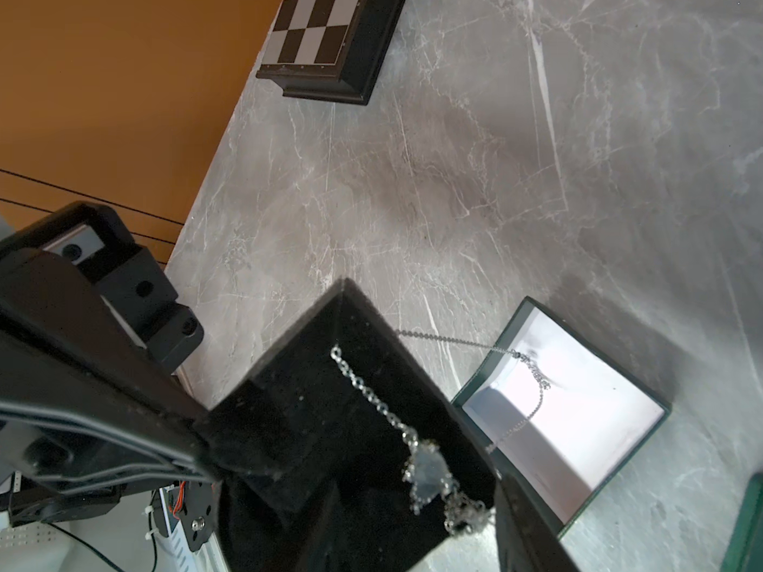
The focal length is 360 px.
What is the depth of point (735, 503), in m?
0.165
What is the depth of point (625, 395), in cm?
19.4
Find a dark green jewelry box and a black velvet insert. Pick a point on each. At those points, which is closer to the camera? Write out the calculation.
Dark green jewelry box: at (502, 343), depth ~ 23.1 cm
Black velvet insert: at (293, 433), depth ~ 9.1 cm
Compare the depths: 9.1 < 23.1
Closer: black velvet insert
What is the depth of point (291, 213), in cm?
39.6
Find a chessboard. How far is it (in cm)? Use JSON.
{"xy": [329, 37], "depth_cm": 34.5}
